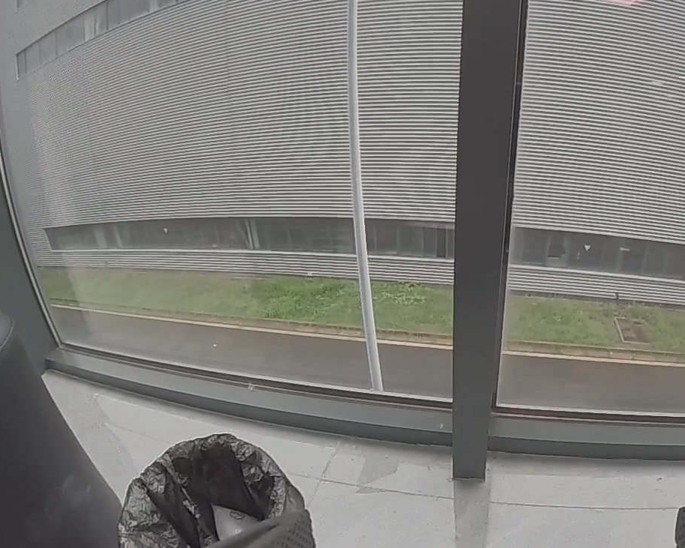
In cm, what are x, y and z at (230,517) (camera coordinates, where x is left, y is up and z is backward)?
(20.2, -37.1, -57.2)

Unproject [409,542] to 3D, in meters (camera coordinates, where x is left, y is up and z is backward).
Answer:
(-0.086, -0.457, -0.577)

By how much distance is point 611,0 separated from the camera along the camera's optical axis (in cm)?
43.0

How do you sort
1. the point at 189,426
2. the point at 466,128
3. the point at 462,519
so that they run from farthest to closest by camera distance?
the point at 189,426 > the point at 462,519 > the point at 466,128

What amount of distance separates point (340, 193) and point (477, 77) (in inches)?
14.09

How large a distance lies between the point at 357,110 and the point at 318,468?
0.685 metres

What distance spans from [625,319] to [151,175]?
3.453ft

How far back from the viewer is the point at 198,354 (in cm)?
106.5

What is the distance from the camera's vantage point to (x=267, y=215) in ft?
2.658

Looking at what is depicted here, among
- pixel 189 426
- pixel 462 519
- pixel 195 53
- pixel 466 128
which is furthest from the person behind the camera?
pixel 189 426

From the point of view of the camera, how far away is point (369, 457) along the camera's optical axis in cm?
77.5

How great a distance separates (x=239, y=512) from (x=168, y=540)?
5.38 inches

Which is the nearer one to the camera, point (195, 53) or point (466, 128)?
point (466, 128)

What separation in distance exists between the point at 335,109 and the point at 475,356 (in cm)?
47.5

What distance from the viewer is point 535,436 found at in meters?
0.672

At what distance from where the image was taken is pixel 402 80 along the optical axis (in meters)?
0.611

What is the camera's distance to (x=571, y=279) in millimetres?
623

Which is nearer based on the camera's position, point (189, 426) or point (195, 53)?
point (195, 53)

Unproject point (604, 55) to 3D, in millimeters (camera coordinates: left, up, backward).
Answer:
(-365, 354, -467)

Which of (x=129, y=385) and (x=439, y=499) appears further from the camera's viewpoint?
(x=129, y=385)

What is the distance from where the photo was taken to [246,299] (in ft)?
3.014

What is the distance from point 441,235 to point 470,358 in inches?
9.24

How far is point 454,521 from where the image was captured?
1.944 feet
